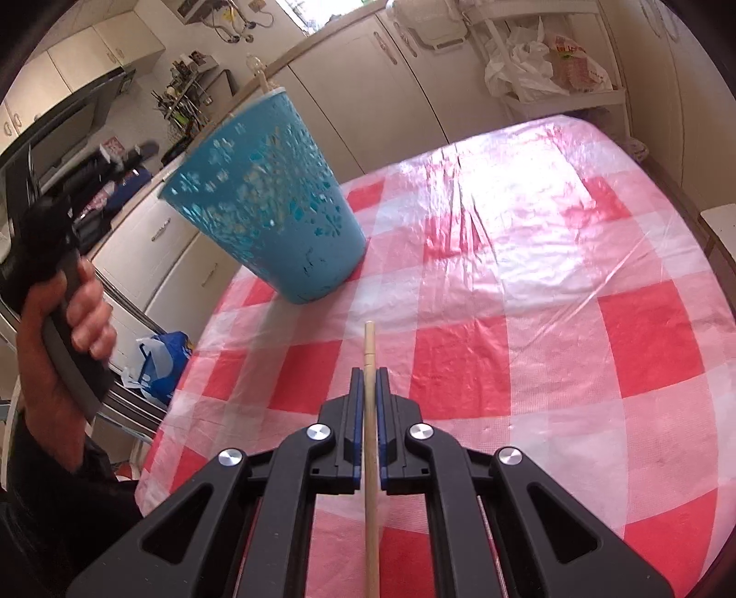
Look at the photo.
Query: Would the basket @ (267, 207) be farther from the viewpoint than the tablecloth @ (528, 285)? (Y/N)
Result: Y
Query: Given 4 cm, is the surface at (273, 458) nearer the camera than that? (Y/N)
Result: N
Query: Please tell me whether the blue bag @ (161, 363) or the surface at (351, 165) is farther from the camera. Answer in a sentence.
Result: Depth comparison of the blue bag @ (161, 363) and the surface at (351, 165): the farther is the surface at (351, 165).
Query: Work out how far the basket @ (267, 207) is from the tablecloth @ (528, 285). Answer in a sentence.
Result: In the real scene, the basket @ (267, 207) and the tablecloth @ (528, 285) are separated by 17 cm, point to point.
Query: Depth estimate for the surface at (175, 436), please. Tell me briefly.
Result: The surface at (175, 436) is at a depth of 23 cm.
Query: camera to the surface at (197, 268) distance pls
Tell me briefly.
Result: The depth of the surface at (197, 268) is 116 cm.
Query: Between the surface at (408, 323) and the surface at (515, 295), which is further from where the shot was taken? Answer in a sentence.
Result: Between the surface at (408, 323) and the surface at (515, 295), the one that lies farther from the camera is the surface at (408, 323).
